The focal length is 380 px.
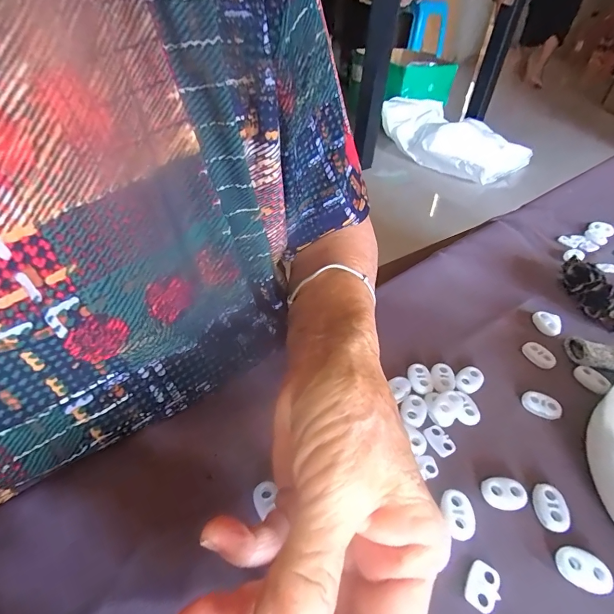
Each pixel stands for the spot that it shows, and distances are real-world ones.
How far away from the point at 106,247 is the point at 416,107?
212.3 cm

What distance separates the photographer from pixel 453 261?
35.1 cm

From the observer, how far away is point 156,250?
0.570ft

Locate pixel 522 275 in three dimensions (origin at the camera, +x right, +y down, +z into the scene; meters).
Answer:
(0.199, -0.029, 0.351)

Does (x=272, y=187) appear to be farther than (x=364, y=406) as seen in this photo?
Yes

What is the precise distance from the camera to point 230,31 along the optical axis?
17.2 cm

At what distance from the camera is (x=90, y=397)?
18.5 cm

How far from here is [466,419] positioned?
0.757 ft

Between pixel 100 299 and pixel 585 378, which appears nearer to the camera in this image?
pixel 100 299

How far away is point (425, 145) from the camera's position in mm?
1690

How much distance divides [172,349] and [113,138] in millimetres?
100

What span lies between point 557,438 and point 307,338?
0.17 m

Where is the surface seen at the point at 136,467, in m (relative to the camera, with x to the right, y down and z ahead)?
(-0.090, 0.085, 0.201)

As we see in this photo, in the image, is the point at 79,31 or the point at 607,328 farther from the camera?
the point at 607,328

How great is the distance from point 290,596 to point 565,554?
5.72 inches

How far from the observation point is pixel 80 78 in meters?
0.14

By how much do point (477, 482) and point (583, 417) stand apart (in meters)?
0.09

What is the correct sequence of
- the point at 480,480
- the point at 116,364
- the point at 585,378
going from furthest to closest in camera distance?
the point at 585,378 → the point at 480,480 → the point at 116,364

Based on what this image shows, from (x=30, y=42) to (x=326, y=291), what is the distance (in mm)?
163

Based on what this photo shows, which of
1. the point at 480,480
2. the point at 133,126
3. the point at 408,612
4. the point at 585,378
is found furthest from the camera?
the point at 585,378

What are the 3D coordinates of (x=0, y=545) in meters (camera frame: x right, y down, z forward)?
(-0.140, 0.109, 0.174)

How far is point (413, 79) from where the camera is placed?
187.2 centimetres

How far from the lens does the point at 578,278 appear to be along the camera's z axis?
0.32 meters
